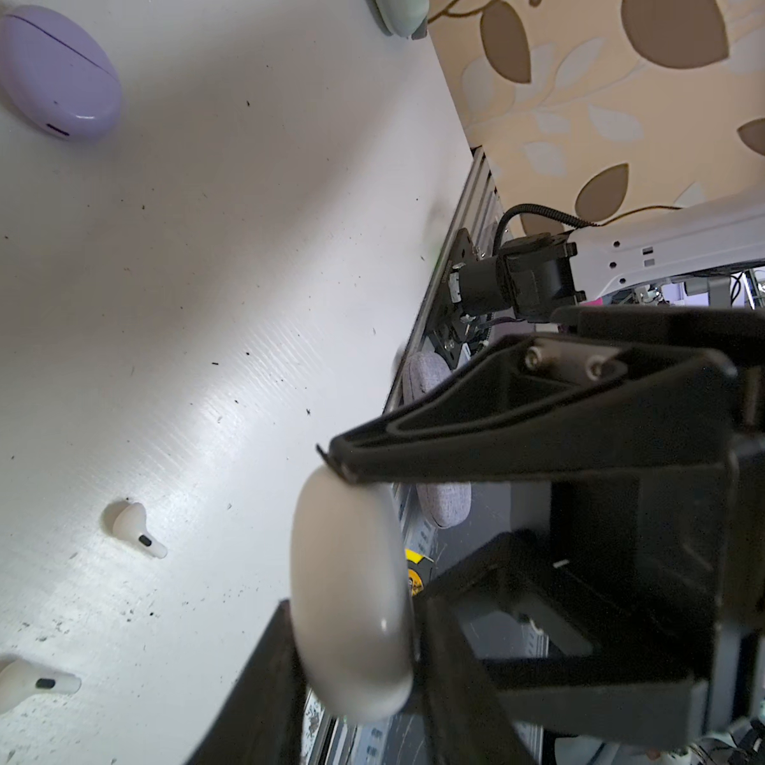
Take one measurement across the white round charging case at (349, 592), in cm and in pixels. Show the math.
Actual size: about 2.1 cm
Edges: (289, 599), (406, 586)
Size in pixels = sqrt((406 - 289)^2 + (599 - 586)^2) = 118 px
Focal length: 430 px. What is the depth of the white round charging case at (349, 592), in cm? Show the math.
Depth = focal length * actual size / size in pixels = 430 * 2.1 / 118 = 7.7 cm
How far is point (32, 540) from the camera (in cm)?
17.8
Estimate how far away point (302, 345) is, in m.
0.320
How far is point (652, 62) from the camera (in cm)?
58.1
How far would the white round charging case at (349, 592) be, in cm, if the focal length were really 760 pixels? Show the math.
Depth = focal length * actual size / size in pixels = 760 * 2.1 / 118 = 13.5 cm
